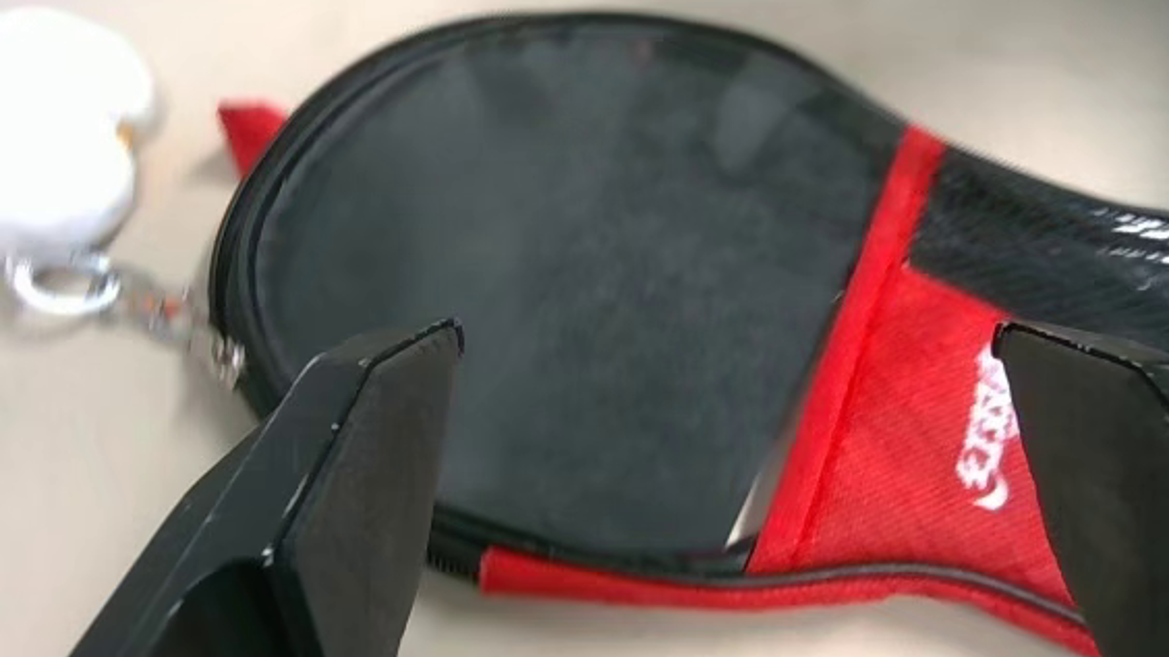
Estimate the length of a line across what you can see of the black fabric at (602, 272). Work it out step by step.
Physical size ~ 13.4 cm
Edge pixels: (311, 149), (811, 362)
Apparent size = sqrt((811 - 311)**2 + (362 - 149)**2) = 543 px
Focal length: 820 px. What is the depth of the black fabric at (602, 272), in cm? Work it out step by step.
Distance from the camera = focal length * physical size / apparent size = 820 * 13.4 / 543 = 20.2 cm
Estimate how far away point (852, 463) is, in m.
0.17
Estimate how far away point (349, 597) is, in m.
0.07
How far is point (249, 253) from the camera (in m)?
0.19
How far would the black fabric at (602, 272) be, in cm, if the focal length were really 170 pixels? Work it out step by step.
Distance from the camera = focal length * physical size / apparent size = 170 * 13.4 / 543 = 4.2 cm
